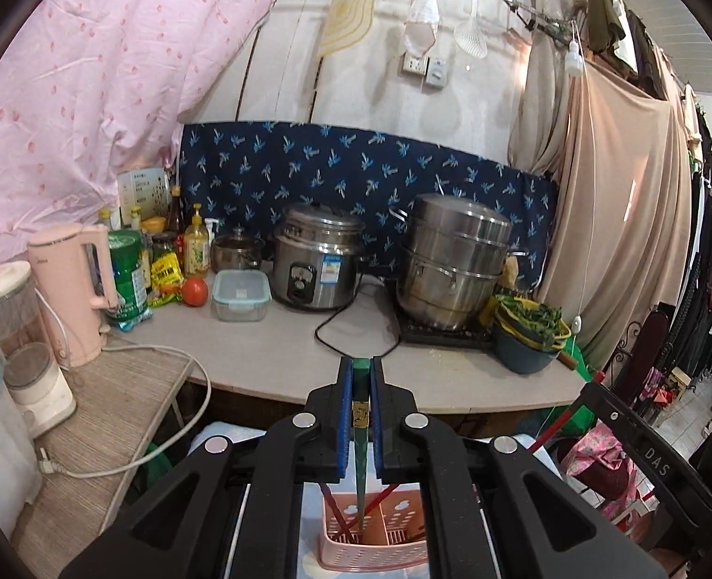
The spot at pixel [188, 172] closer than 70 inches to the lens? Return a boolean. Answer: True
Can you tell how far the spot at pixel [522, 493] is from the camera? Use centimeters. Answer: ~4.3 centimeters
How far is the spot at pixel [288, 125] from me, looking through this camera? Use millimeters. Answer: ~817 millimeters
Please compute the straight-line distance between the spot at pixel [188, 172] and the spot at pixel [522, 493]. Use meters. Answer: ~1.152 meters
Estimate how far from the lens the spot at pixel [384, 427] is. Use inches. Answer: ~3.0 inches
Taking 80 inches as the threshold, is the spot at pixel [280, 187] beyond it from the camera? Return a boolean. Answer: False
